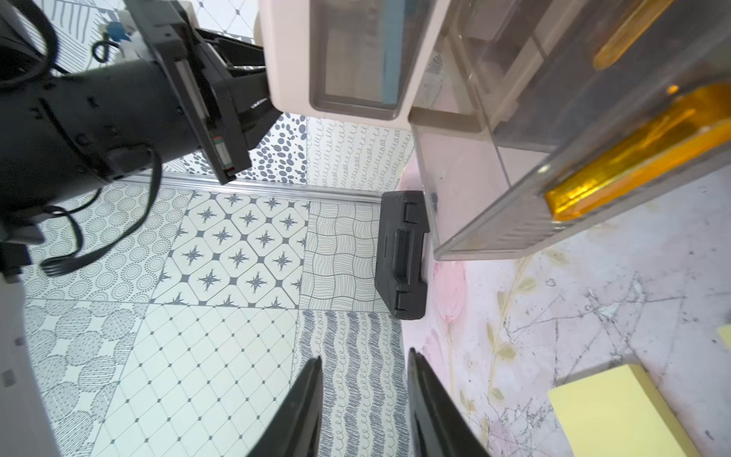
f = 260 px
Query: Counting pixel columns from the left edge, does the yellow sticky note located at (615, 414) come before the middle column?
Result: no
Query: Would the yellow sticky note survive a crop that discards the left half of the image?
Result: yes
